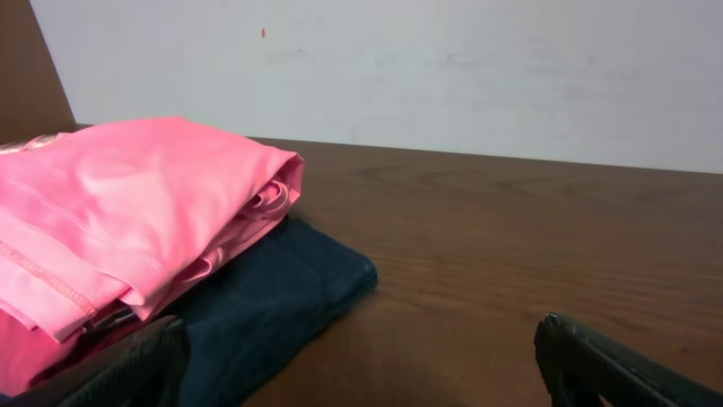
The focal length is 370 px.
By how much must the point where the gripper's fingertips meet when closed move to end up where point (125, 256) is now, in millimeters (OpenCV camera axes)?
(-131, -5, 106)

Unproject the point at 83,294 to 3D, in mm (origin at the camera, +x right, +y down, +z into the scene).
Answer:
(-139, 44, 179)

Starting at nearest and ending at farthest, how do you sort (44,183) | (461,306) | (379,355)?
(44,183) → (379,355) → (461,306)

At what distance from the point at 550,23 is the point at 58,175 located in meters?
0.568

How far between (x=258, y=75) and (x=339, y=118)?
0.141 m

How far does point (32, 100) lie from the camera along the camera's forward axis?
0.593 meters

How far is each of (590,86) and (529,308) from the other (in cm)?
38.1

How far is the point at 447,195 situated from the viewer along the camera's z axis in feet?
1.606

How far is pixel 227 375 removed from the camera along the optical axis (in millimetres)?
217

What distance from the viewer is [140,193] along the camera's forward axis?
0.230 m

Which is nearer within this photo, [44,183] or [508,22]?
[44,183]

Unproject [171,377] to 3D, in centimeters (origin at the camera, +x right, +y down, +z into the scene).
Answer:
(-4.6, 4.1, 8.7)

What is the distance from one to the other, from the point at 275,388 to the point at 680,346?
1.074 ft

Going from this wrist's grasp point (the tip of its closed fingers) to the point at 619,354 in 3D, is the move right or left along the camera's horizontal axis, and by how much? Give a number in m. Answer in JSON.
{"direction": "right", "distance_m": 0.052}

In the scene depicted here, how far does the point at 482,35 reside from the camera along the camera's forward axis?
1.670 feet

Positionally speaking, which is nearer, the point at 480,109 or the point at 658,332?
the point at 658,332

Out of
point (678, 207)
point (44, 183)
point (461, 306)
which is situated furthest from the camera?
point (678, 207)

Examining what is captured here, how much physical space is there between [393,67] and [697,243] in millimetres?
442

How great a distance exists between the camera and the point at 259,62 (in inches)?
21.90

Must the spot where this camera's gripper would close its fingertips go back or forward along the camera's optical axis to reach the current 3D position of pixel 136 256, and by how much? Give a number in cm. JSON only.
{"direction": "forward", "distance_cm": 10.7}

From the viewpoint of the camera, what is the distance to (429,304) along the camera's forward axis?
0.324 metres

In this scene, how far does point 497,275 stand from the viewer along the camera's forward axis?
36.1cm

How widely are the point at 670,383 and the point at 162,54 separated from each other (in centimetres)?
67.6

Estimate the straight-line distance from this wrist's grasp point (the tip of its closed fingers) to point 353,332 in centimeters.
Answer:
21.1

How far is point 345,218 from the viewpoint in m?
0.430

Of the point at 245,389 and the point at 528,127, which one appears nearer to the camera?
the point at 245,389

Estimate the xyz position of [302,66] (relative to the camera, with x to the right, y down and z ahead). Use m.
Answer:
(-0.094, -0.209, 0.553)
